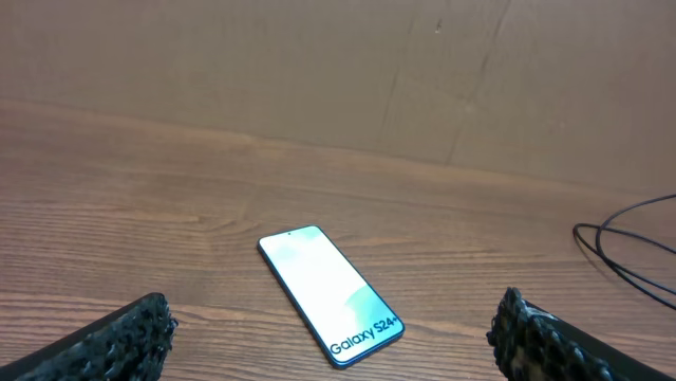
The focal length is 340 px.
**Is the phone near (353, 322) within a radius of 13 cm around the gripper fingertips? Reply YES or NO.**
NO

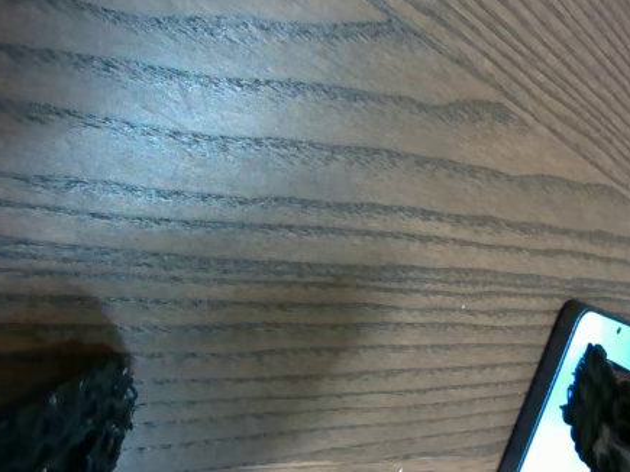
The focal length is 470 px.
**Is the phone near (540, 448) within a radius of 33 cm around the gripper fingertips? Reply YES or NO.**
YES

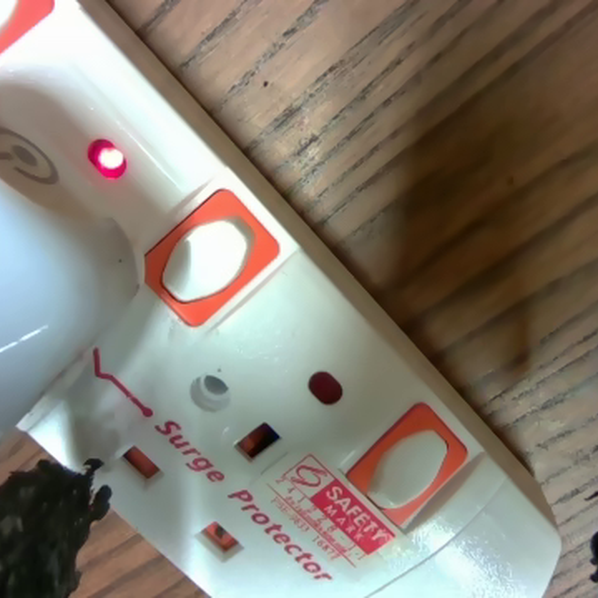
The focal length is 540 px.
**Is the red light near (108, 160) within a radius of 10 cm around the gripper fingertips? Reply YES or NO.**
YES

